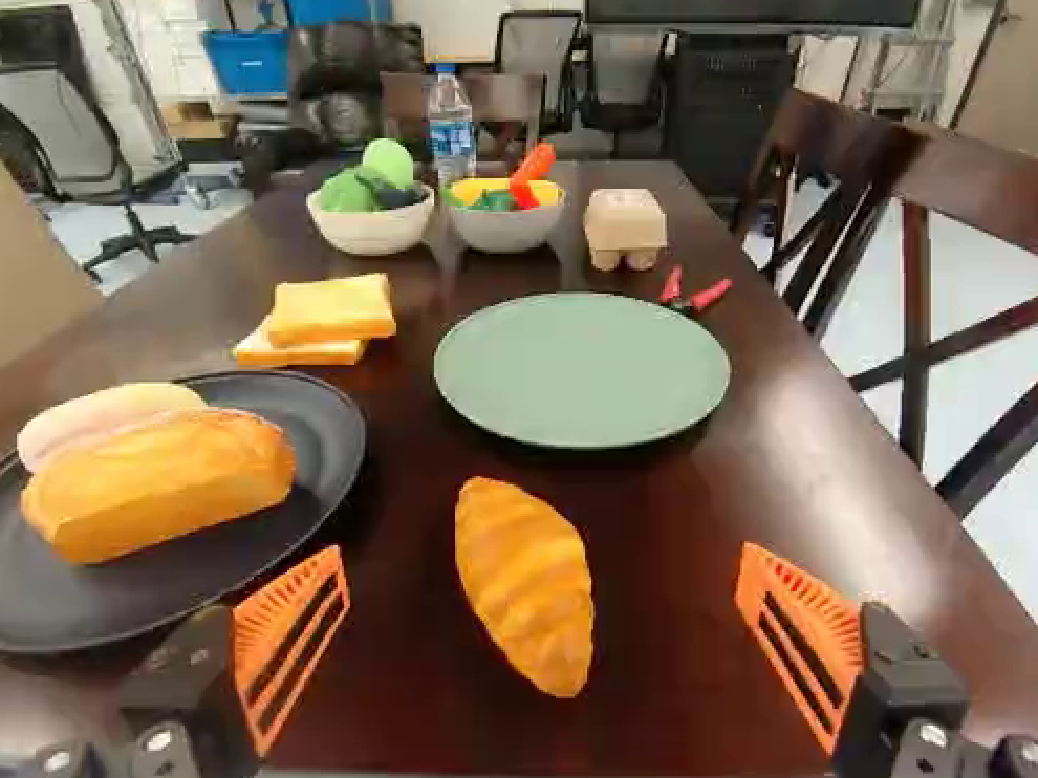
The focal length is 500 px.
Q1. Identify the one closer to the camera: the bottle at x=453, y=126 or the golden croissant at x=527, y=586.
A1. the golden croissant

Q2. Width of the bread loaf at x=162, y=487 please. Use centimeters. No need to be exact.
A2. 7 cm

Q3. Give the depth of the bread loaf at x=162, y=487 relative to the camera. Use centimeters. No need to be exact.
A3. 28 cm

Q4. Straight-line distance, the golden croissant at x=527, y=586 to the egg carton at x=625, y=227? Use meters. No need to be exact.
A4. 0.51 m

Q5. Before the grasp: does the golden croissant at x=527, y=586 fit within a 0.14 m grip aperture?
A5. yes

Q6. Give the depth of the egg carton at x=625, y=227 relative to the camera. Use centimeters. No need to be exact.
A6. 60 cm

